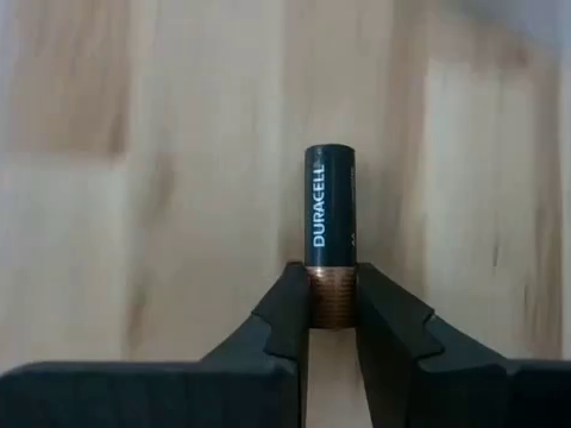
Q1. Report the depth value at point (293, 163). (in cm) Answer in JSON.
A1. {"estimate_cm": 12.0}

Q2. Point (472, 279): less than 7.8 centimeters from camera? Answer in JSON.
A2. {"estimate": false}

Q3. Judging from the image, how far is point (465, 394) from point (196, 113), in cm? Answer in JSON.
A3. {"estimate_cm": 10.3}

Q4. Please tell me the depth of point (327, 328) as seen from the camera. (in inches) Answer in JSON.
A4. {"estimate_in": 3.9}

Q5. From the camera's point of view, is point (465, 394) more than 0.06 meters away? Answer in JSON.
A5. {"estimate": false}

